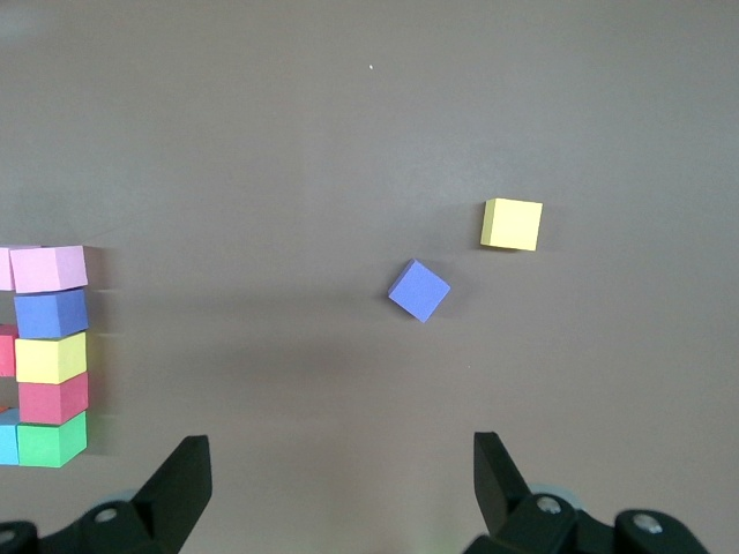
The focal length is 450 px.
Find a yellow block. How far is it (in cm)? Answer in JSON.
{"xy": [44, 360], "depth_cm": 61.8}
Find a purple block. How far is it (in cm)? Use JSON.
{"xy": [419, 289], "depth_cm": 59.1}
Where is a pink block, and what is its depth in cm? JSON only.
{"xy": [52, 404], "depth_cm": 62.7}
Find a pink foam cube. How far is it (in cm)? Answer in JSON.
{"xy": [6, 270], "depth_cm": 60.5}
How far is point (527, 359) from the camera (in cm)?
65.9
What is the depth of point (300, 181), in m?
0.639
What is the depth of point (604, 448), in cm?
67.1
